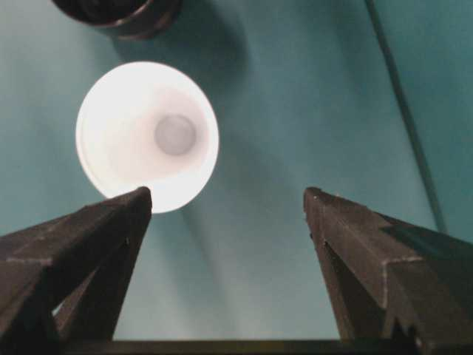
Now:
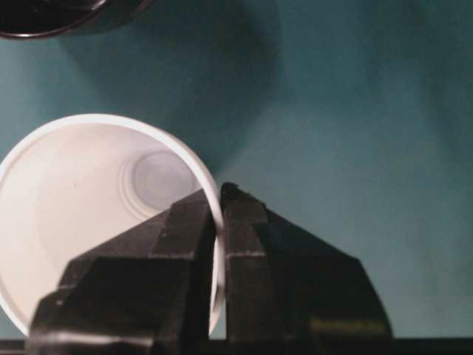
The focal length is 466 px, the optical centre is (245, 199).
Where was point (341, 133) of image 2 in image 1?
[288, 99]
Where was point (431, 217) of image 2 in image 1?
[353, 152]
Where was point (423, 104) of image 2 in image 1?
[338, 78]
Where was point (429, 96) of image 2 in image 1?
[340, 72]
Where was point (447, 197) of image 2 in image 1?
[362, 138]
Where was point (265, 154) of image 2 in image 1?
[242, 114]
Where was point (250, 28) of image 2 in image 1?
[228, 38]
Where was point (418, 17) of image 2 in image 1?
[328, 26]
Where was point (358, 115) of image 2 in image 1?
[298, 86]
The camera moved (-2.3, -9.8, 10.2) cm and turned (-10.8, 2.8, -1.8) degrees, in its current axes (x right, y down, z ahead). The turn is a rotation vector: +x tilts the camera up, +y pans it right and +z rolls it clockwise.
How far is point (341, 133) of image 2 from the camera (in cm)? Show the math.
Match in image 1: (288, 99)
Lens distortion: small
Corrected for the turn = (288, 99) rotated by (10.8, -2.8, 1.8) degrees = (272, 4)
Shift in y = 4 - 133 = -129 px
Pixels from centre = 4 - 199 = -195 px
Depth = (focal length * move down - pixels from centre * move ahead) / shift = (466 * (-9.8) - (-195) * 10.2) / (-129) = (-4566.8 - (-1989)) / (-129) = -2577.8 / (-129) = 20.0 cm
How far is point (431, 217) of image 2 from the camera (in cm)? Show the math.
Match in image 1: (353, 152)
Lens distortion: small
Corrected for the turn = (353, 152) rotated by (10.8, -2.8, 1.8) degrees = (336, 65)
Shift in y = 65 - 217 = -152 px
Pixels from centre = 65 - 199 = -134 px
Depth = (focal length * move down - pixels from centre * move ahead) / shift = (466 * (-9.8) - (-134) * 10.2) / (-152) = (-4566.8 - (-1366.8)) / (-152) = -3200 / (-152) = 21.1 cm
